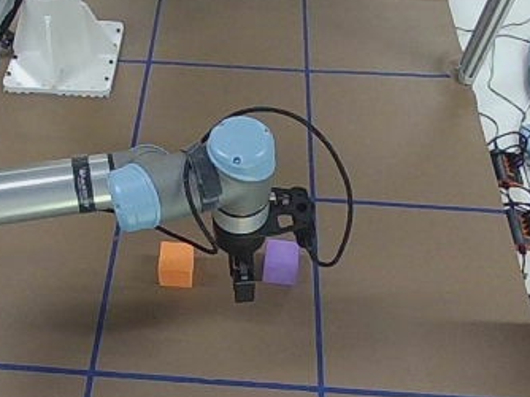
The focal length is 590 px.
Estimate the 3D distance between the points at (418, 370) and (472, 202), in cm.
40.2
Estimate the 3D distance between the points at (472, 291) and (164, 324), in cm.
58.5
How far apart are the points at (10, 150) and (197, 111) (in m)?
0.433
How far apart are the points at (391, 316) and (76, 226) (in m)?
0.634
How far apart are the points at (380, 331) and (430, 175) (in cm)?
39.9
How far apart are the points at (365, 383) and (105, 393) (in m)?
0.447
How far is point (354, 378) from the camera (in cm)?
101.3
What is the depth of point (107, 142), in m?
1.322
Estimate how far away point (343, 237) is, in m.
1.176
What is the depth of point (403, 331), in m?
1.062
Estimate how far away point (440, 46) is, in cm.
151.3
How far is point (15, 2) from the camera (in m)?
1.341
